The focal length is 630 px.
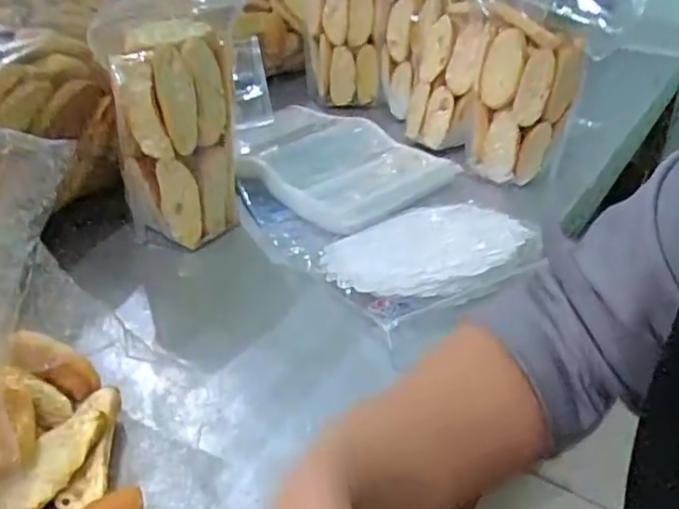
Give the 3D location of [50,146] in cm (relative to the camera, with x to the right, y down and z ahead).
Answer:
(-16.0, -6.0, 35.3)

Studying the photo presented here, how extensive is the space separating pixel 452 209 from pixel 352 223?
115 millimetres

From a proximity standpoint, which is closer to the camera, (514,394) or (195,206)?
(514,394)

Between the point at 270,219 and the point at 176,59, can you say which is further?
the point at 270,219

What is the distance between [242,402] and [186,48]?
1.027 ft

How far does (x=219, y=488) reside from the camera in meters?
0.399

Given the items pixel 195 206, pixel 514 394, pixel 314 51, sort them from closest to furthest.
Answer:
pixel 514 394
pixel 195 206
pixel 314 51

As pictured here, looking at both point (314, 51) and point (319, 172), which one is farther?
point (314, 51)

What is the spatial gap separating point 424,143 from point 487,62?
15.8cm

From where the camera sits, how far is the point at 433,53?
83.6 centimetres

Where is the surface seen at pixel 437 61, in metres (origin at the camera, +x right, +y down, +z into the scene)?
(0.130, -0.255, 0.831)

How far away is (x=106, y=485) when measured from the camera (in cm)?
38.2

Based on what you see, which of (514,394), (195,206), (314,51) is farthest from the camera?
(314,51)

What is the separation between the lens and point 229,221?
691 millimetres

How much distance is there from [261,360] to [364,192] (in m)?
0.264

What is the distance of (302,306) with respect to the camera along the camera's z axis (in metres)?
0.566

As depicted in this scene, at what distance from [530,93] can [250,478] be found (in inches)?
21.21

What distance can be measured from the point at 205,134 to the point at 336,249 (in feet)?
0.548

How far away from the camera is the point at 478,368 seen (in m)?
0.307

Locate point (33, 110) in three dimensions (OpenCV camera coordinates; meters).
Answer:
(-0.263, -0.124, 0.547)

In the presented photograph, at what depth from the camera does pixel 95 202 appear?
2.107ft

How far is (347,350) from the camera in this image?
0.523m

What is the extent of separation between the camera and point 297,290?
23.07 inches
